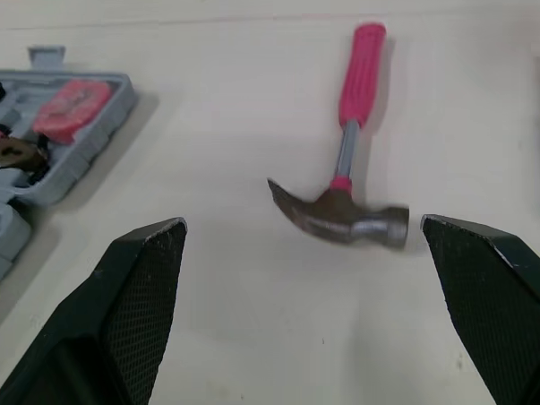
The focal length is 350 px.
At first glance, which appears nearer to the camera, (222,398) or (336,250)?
(222,398)

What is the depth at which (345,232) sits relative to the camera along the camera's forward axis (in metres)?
0.149

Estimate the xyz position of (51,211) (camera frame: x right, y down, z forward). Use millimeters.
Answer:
(-135, 5, 217)

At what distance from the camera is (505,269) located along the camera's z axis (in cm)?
6.6

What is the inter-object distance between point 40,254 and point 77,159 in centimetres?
6.6

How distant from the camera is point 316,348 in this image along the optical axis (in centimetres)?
13.7

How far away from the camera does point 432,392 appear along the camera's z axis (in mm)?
117

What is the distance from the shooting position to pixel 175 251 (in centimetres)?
9.3

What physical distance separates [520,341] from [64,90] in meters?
0.317

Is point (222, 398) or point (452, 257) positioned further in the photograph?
point (222, 398)

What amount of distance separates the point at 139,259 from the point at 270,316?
0.090 m

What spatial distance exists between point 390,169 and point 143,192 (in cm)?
14.1

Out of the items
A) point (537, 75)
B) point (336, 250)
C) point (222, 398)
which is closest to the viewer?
point (222, 398)

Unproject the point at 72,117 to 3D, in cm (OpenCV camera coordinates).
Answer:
(-13.7, -5.9, 24.3)

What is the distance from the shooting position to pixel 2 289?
18.9cm

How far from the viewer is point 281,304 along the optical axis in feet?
0.493

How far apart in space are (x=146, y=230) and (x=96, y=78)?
24.2 cm

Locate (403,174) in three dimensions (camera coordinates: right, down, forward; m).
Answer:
(0.067, -0.014, 0.174)

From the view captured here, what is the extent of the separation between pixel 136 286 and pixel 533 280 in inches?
2.89

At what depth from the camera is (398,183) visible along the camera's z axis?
0.563 ft

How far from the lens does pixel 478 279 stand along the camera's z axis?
2.96 inches

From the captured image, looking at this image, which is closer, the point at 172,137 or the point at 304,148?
the point at 304,148

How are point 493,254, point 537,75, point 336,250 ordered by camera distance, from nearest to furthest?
point 493,254 → point 336,250 → point 537,75
